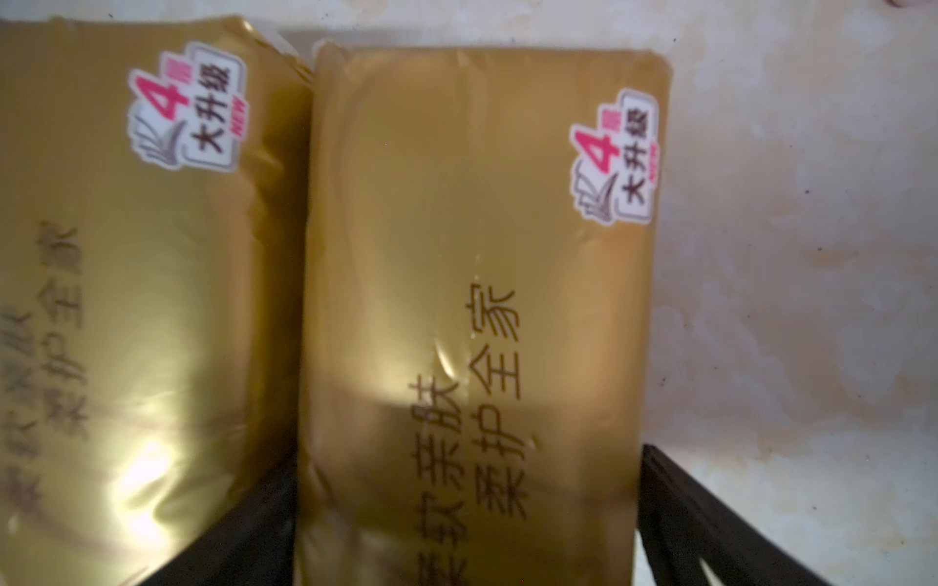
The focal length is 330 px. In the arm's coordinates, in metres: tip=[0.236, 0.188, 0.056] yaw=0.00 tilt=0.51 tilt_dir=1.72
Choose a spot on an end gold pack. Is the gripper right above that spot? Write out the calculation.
End gold pack: at (471, 253)
Spot straight below the gripper: (473, 475)
Error right in the image ≈ 0.002 m
Error up in the image ≈ 0.056 m
Image right, in the arm's axes = (cos(yaw), sin(yaw)) = (cos(0.00), sin(0.00)) = (1.000, 0.000)
Image up, in the arm's axes = (-sin(yaw), cos(yaw)) = (0.000, 1.000)
Move = error right · image right + error up · image up = 0.002 · (1.000, 0.000) + 0.056 · (0.000, 1.000) = (0.002, 0.056) m
New position = tip + move = (0.236, 0.188) + (0.002, 0.056) = (0.238, 0.244) m
Length of the move = √(0.002² + 0.056²) = 0.056 m
Lined up (within 0.02 m)? 0.056 ≥ 0.02, so no
